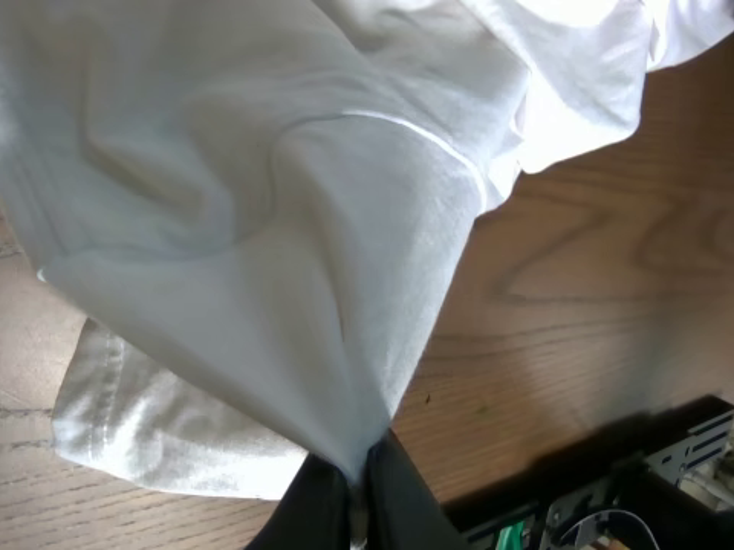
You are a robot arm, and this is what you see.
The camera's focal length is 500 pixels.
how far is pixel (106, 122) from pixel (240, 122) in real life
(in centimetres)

around 4.6 cm

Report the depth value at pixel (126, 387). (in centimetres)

around 19.4 cm

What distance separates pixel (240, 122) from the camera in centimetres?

around 18.6 cm

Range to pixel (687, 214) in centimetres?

around 39.4 cm

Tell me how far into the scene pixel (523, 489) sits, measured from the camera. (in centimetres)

around 37.3 cm

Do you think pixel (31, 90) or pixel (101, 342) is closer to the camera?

pixel (31, 90)

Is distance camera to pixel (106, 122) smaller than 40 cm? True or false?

true

